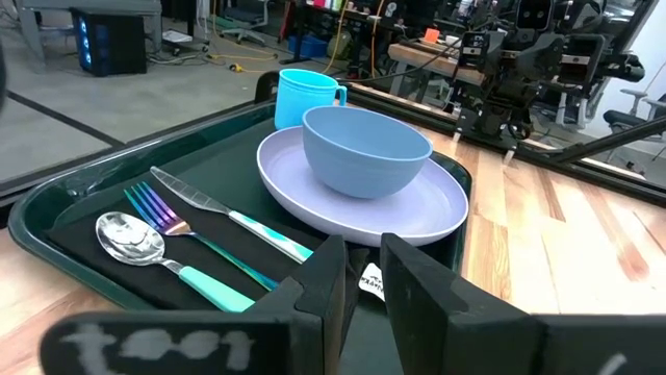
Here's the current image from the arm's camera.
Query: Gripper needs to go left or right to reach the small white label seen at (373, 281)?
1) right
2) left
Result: 1) right
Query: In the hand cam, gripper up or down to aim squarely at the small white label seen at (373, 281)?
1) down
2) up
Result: 1) down
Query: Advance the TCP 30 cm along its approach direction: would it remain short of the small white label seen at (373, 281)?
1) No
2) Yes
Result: 1) No
